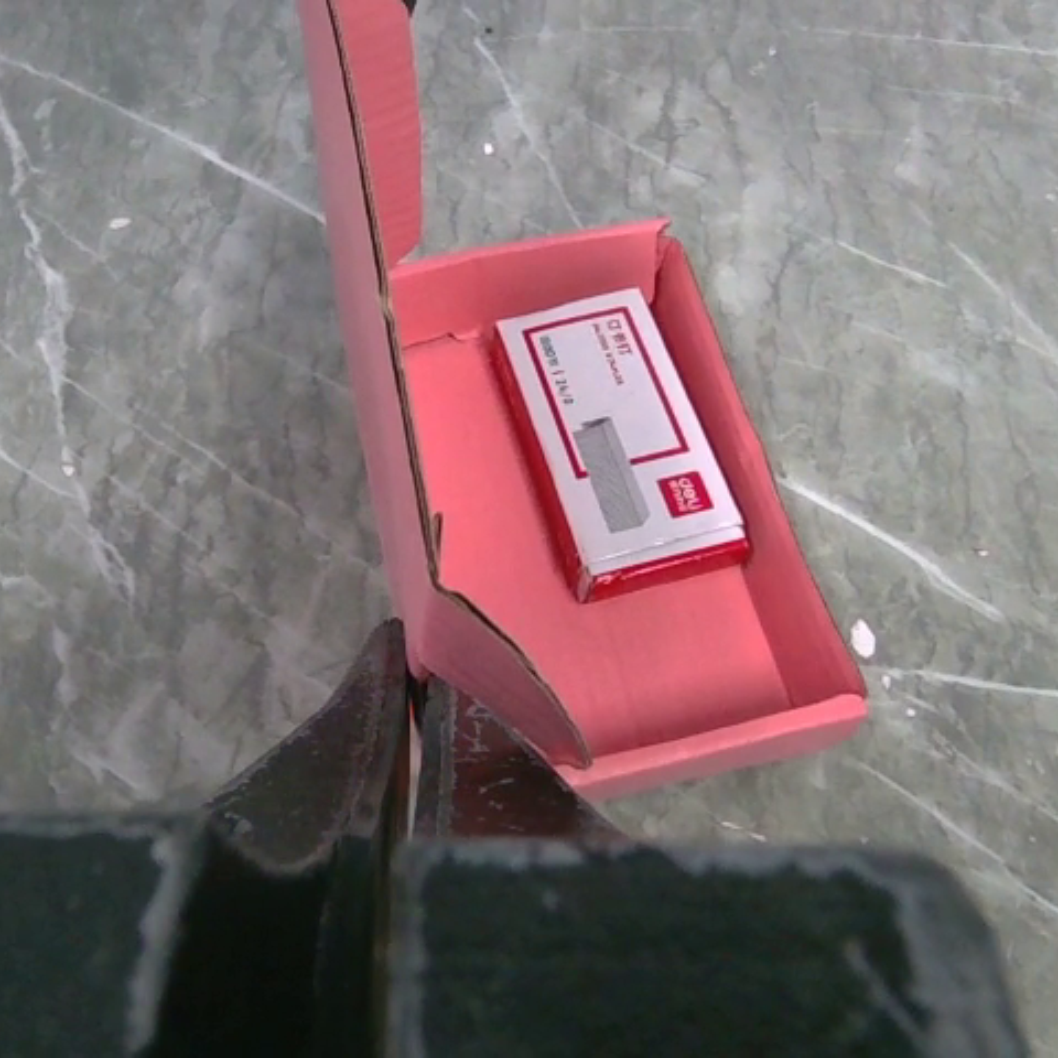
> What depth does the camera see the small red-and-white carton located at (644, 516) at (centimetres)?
About 20.8 cm.
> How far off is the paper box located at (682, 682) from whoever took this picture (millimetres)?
The camera is 208 mm from the paper box located at (682, 682).
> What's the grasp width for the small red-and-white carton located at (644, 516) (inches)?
Around 1.5 in, I'd say.
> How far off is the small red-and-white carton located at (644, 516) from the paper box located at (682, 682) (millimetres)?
Best guess: 37 mm.
